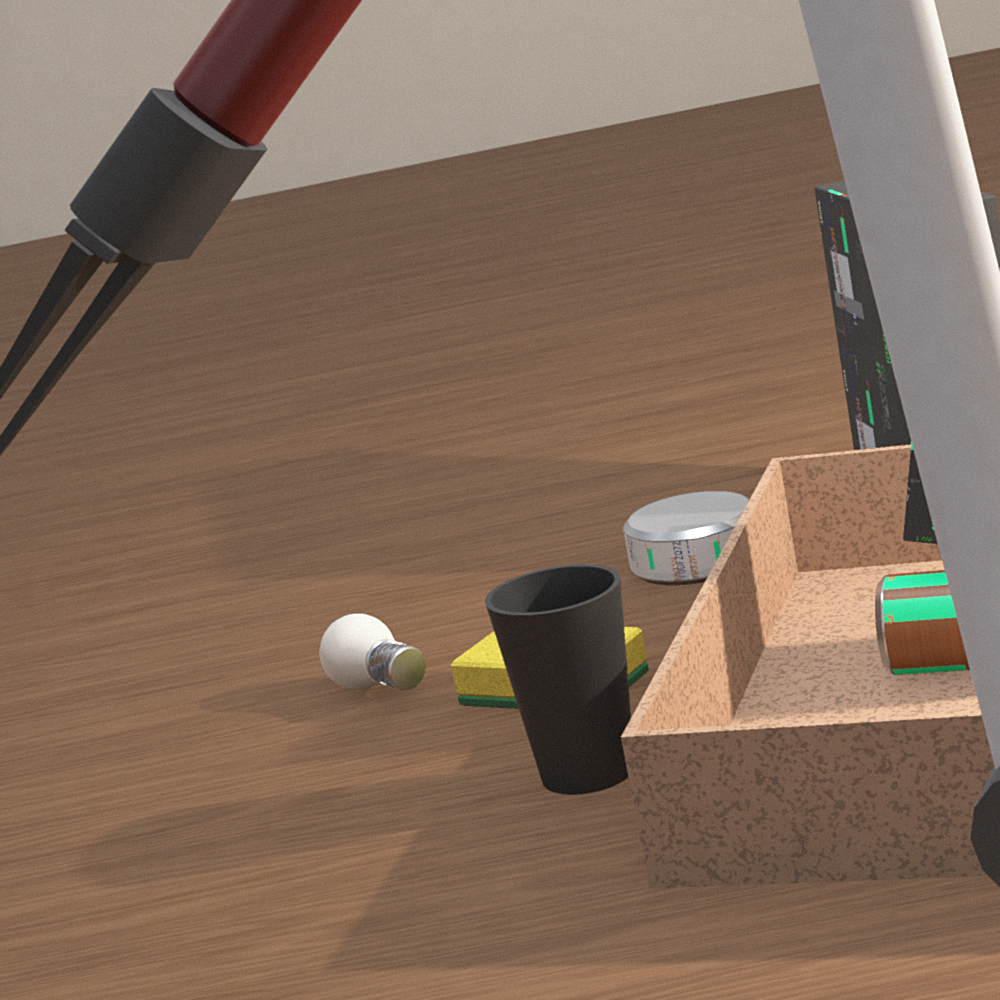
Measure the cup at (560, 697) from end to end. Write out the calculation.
Real size ≈ 11.6 cm
Endpoints: (551, 567), (568, 794)
Size in pixels = √((568 - 551)² + (794 - 567)²) = 228 px
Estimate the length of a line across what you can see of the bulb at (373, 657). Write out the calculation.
Real size ≈ 4.2 cm
Endpoints: (373, 617), (373, 686)
Size in pixels = 686 - 617 = 69 px
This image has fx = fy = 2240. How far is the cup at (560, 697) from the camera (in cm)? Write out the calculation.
Distance from the camera = focal length · real size / size in pixels = 2240 · 11.6 / 228 = 114.0 cm
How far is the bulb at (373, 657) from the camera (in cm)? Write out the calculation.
Distance from the camera = focal length · real size / size in pixels = 2240 · 4.2 / 69 = 136.3 cm
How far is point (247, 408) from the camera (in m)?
2.088
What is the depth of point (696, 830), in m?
0.994
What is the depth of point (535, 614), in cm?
108.4
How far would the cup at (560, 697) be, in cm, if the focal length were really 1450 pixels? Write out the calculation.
Distance from the camera = focal length · real size / size in pixels = 1450 · 11.6 / 228 = 73.8 cm
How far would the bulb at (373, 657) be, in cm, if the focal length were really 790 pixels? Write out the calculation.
Distance from the camera = focal length · real size / size in pixels = 790 · 4.2 / 69 = 48.1 cm
